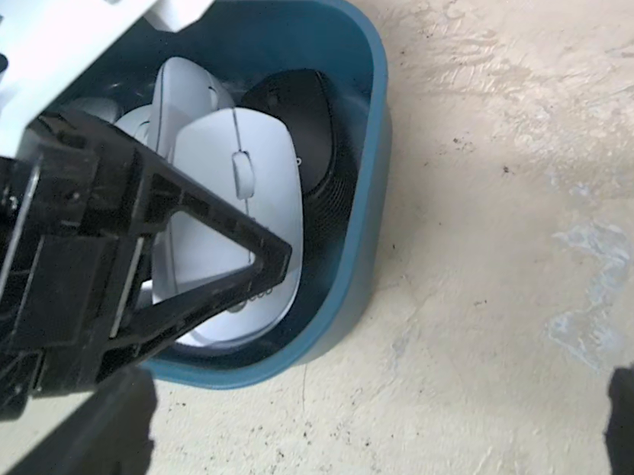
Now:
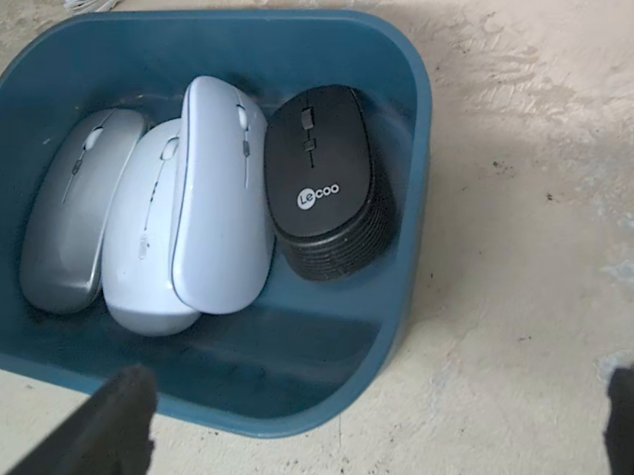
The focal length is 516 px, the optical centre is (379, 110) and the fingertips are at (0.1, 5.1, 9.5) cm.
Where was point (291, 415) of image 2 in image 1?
[256, 384]
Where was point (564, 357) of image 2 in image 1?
[517, 318]
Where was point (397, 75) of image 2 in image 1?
[358, 54]
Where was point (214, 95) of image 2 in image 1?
[186, 76]
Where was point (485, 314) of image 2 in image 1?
[444, 281]
